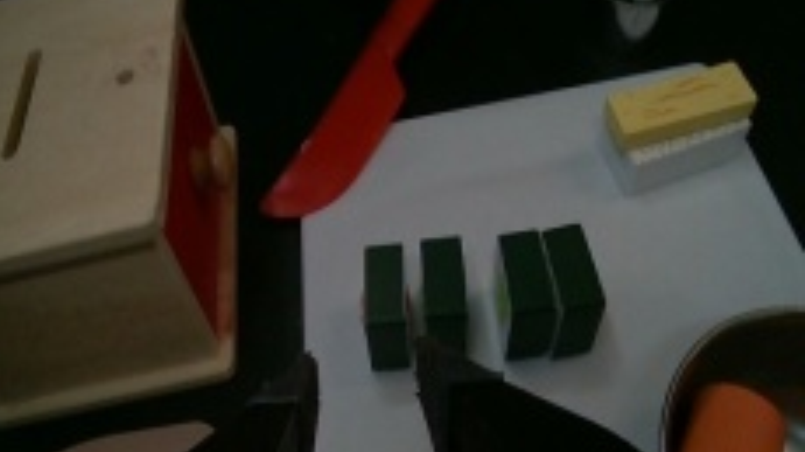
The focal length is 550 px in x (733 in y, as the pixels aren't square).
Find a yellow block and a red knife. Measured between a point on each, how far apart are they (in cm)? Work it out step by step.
Yellow block: pixel (719, 96), depth ≈ 30.2 cm
Red knife: pixel (369, 103), depth ≈ 37.8 cm
Difference in the image plane ≈ 19.4 cm
Depth difference = 37.8 − 30.2 = 7.6 cm
Total distance = √(difference in the image plane² + depth difference²) = √(19.4² + 7.6²) = 20.8 cm
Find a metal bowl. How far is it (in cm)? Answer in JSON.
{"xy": [764, 352], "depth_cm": 23.0}
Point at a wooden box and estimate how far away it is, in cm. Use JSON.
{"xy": [71, 169], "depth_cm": 25.2}
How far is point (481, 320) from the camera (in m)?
0.30
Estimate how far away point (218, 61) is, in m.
0.42
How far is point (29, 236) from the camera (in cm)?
23.8
